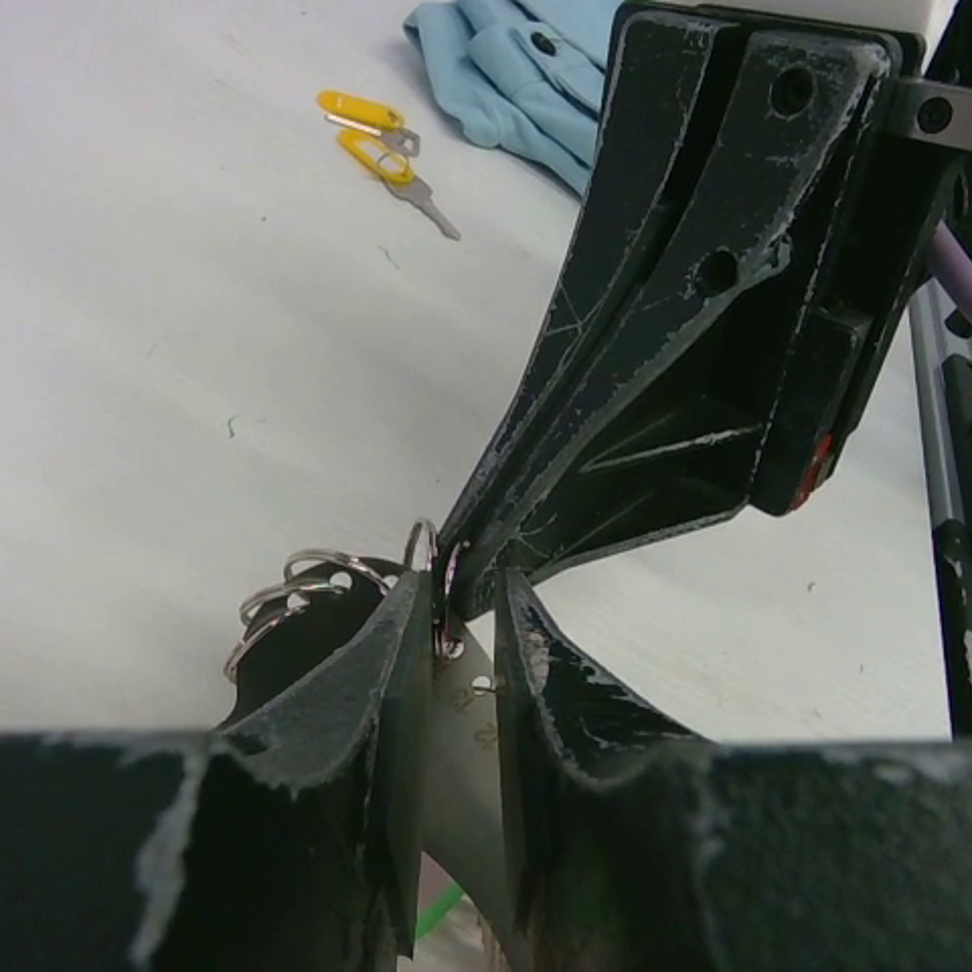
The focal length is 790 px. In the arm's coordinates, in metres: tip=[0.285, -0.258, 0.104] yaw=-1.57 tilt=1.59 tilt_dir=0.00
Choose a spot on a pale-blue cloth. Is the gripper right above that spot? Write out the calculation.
Pale-blue cloth: at (513, 65)
Where the gripper would land: (459, 590)
Offset right in the image ~ 0.050 m
Offset up in the image ~ 0.408 m
Image right, in the arm's axes = (cos(yaw), sin(yaw)) = (cos(-1.57), sin(-1.57)) = (0.001, -1.000)
Image up, in the arm's axes = (-sin(yaw), cos(yaw)) = (1.000, 0.001)
Move = offset right * image right + offset up * image up = 0.050 * (0.001, -1.000) + 0.408 * (1.000, 0.001) = (0.408, -0.050) m
New position = tip + move = (0.285, -0.258) + (0.408, -0.050) = (0.693, -0.308) m
Distance to move = sqrt(0.408**2 + (-0.050)**2) = 0.411 m
Lined up (within 0.02 m)? 0.411 >= 0.02, so no
